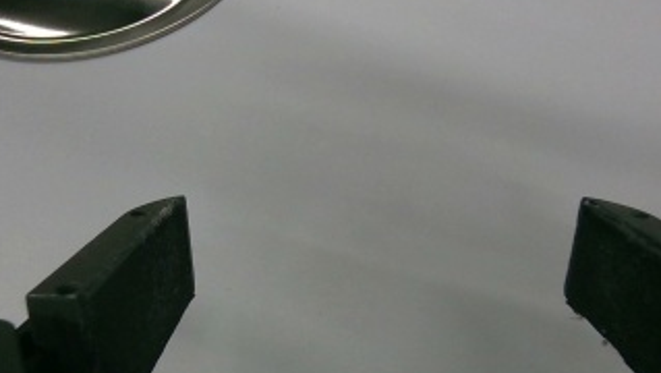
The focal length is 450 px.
If you stretched a string from pixel column 141, row 243 straight to pixel column 407, row 303, how long would it be?
A) 3.0 inches
B) 1.7 inches
A
Estimate how far from the lens pixel column 378, row 129 is.
A) 6.0 inches
B) 10.9 inches
A
Who's closer to the camera, pixel column 197, row 365 or pixel column 141, row 243?
A) pixel column 197, row 365
B) pixel column 141, row 243
B
